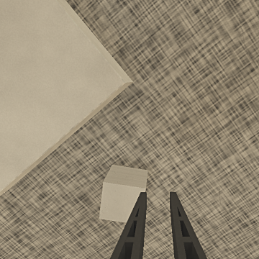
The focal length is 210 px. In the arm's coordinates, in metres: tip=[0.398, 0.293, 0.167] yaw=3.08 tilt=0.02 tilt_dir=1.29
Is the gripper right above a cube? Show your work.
Cube: at (122, 192)
Going straight down, the gripper lands at: (158, 157)
Gap right in the picture ≈ -0.030 m
Gap up in the picture ≈ -0.016 m
Picture right, in the arm's axes = (cos(yaw), sin(yaw)) = (cos(3.08), sin(3.08)) = (-0.998, 0.062)
Picture up, in the arm's axes = (-sin(yaw), cos(yaw)) = (-0.062, -0.998)
Move = gap right × picture right + gap up × picture up = -0.030 × (-0.998, 0.062) + (-0.016) × (-0.062, -0.998) = (0.031, 0.014) m
New position = tip + move = (0.398, 0.293) + (0.031, 0.014) = (0.429, 0.307) m
Distance to move = √(0.031² + 0.014²) = 0.034 m
Lined up (within 0.02 m)? 0.034 ≥ 0.02, so no
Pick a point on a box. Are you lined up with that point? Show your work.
Box: at (8, 90)
Going straight down, the gripper lands at: (158, 157)
Gap right in the picture ≈ -0.102 m
Gap up in the picture ≈ 0.067 m
Picture right, in the arm's axes = (cos(yaw), sin(yaw)) = (cos(3.08), sin(3.08)) = (-0.998, 0.062)
Picture up, in the arm's axes = (-sin(yaw), cos(yaw)) = (-0.062, -0.998)
Move = gap right × picture right + gap up × picture up = -0.102 × (-0.998, 0.062) + 0.067 × (-0.062, -0.998) = (0.098, -0.073) m
New position = tip + move = (0.398, 0.293) + (0.098, -0.073) = (0.496, 0.220) m
Distance to move = √(0.098² + (-0.073)²) = 0.122 m
Lined up (within 0.02 m)? 0.122 ≥ 0.02, so no
